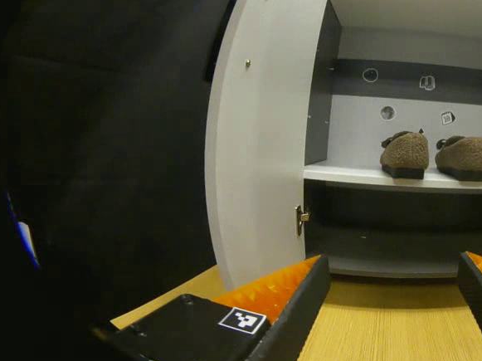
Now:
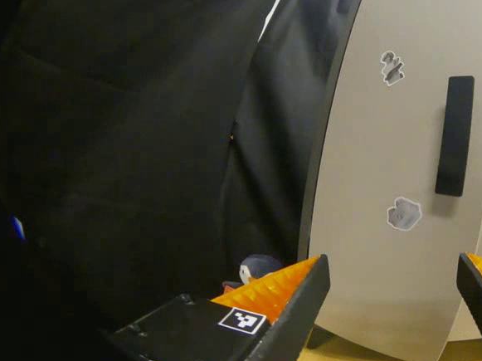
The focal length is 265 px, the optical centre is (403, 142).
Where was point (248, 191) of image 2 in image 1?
hidden
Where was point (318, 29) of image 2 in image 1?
hidden
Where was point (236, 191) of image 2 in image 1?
hidden
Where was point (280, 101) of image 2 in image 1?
hidden
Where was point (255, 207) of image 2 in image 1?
hidden
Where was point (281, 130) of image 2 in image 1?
hidden
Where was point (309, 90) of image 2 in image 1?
hidden
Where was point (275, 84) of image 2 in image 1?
hidden
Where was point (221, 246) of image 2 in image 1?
hidden
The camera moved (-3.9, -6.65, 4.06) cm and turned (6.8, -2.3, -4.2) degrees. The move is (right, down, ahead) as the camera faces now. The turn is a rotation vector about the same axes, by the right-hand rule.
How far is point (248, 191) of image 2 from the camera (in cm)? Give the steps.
Match in image 1: hidden, so can't triangulate
Estimated depth ≈ 83.0 cm
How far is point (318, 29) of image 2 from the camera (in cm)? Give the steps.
Match in image 1: hidden, so can't triangulate
Estimated depth ≈ 102.4 cm
